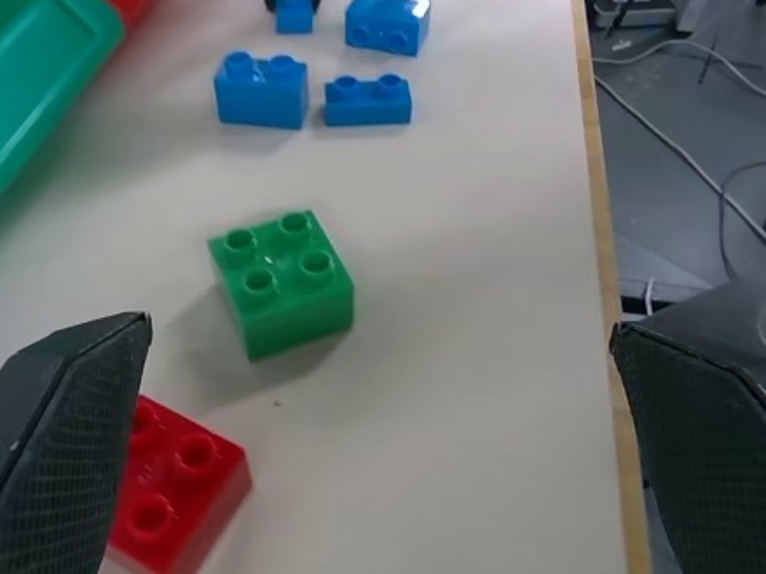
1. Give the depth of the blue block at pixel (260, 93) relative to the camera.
25.5 centimeters.
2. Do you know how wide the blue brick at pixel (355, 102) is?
About 1.7 centimeters across.
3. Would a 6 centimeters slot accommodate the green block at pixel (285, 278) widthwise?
Yep.
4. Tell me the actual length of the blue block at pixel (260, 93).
3.4 centimeters.
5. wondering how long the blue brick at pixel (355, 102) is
Roughly 3.1 centimeters.
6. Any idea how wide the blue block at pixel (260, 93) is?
Around 2.4 centimeters, I'd say.
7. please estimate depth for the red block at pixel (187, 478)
About 15.1 centimeters.
